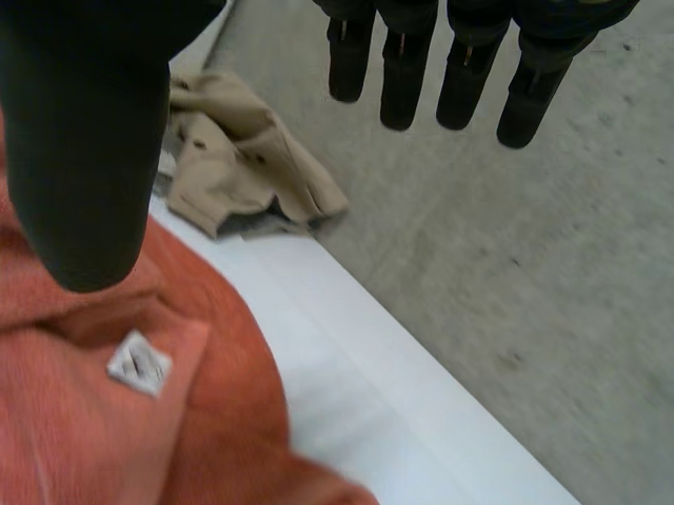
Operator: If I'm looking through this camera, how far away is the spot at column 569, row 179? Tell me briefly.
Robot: About 19.0 in.
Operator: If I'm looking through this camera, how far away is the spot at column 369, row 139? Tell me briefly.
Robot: About 25.0 in.
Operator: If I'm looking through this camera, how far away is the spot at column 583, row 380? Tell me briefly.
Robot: About 18.5 in.
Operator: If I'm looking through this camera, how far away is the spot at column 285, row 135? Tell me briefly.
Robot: About 23.5 in.
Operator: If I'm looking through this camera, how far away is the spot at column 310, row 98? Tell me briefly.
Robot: About 27.5 in.
